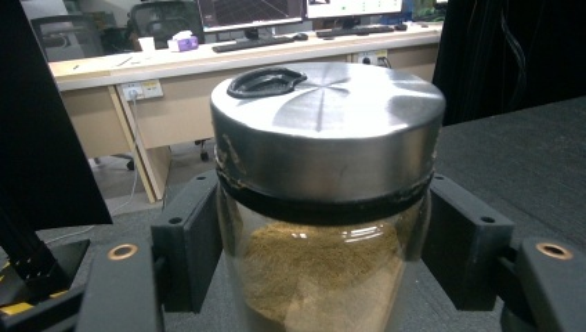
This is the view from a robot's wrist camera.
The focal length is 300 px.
the metal-lidded jar near [325, 187] depth (from camera):
2.4 inches
nearer item, the spot at pixel [289, 231] vs the spot at pixel [101, 188]:
the spot at pixel [289, 231]
camera proximity the spot at pixel [361, 246] vs the spot at pixel [46, 165]:
the spot at pixel [361, 246]
spatial distance the spot at pixel [400, 154] to the metal-lidded jar near [325, 187]:
0.7 inches
estimated 3D distance, the spot at pixel [289, 231] to the spot at pixel [101, 188]:
87.3 inches
